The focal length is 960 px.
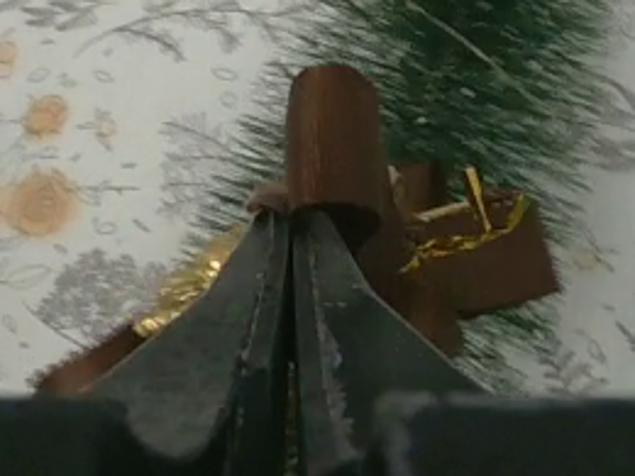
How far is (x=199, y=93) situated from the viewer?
40.3 centimetres

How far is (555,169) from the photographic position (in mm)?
370

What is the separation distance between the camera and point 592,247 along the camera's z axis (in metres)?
0.365

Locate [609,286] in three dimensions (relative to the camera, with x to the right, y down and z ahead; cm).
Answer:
(10.8, 1.7, 36.2)

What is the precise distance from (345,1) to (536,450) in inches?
14.86

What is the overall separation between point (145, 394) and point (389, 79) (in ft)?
1.044

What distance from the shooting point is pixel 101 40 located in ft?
1.364

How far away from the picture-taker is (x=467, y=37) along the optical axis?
383 millimetres

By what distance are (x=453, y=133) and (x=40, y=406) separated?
1.156 feet

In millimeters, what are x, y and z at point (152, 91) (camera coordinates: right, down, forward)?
(-71, -63, 408)

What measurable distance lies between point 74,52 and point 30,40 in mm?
23

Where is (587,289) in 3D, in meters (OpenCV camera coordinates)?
(0.100, 0.018, 0.363)

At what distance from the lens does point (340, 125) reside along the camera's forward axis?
145 mm

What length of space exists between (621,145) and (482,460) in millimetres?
354

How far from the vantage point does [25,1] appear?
0.426m

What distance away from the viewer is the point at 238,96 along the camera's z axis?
0.400m

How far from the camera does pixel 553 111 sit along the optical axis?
0.373 meters

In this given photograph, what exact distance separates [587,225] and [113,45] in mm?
214
